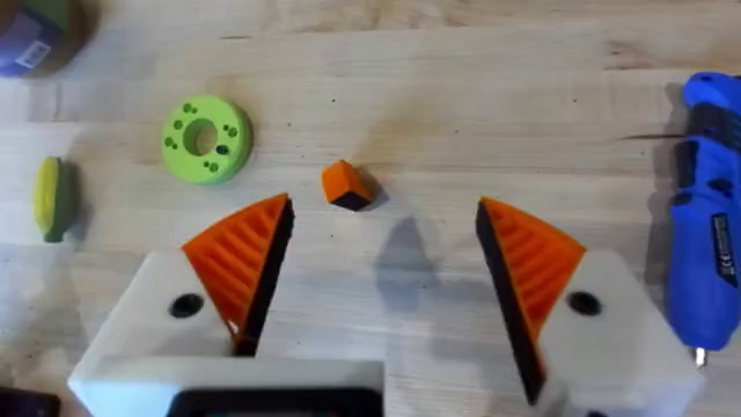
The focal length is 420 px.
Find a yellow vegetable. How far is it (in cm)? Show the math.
Pixel: (50, 197)
Endpoints: (55, 158), (55, 241)
Size in the image = 241 − 158 = 83 px
Physical size ≈ 8.8 cm
Depth = focal length × physical size / size in the image = 420 × 8.8 / 83 = 44.5 cm
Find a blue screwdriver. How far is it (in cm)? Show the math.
Pixel: (709, 255)
Endpoints: (702, 72), (702, 364)
Size in the image = 364 − 72 = 292 px
Physical size ≈ 21.8 cm
Depth = focal length × physical size / size in the image = 420 × 21.8 / 292 = 31.4 cm
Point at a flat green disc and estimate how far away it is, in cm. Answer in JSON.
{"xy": [206, 139], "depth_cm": 42.9}
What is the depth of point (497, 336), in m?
0.356
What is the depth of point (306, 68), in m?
0.419
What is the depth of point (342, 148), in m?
0.402
